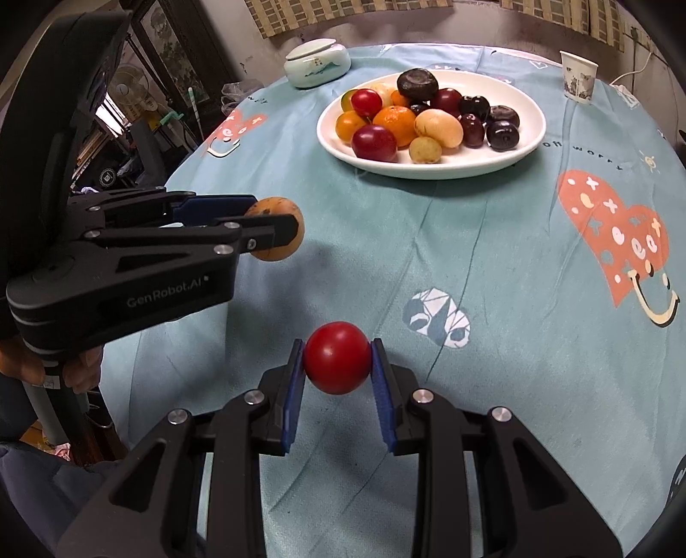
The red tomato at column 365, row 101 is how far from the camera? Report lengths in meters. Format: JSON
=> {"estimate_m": 0.214}
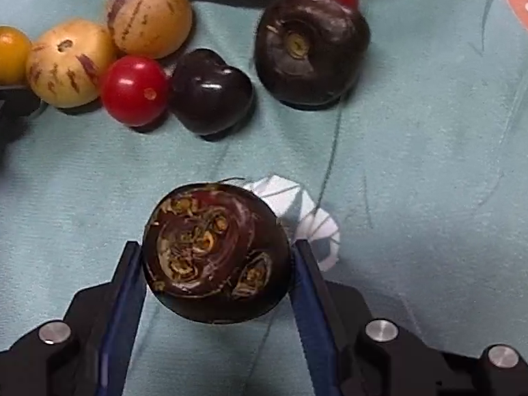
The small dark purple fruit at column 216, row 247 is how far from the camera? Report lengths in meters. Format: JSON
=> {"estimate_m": 0.104}
